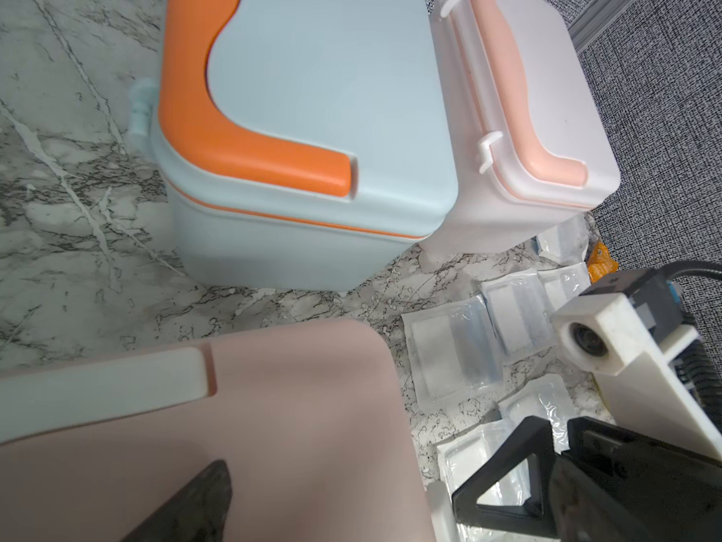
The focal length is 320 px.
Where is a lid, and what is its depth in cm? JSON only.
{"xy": [297, 107], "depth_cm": 14.4}
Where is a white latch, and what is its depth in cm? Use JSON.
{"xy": [485, 159], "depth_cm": 25.3}
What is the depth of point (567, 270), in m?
0.474
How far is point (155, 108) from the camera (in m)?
0.125
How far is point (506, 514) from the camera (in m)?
0.175
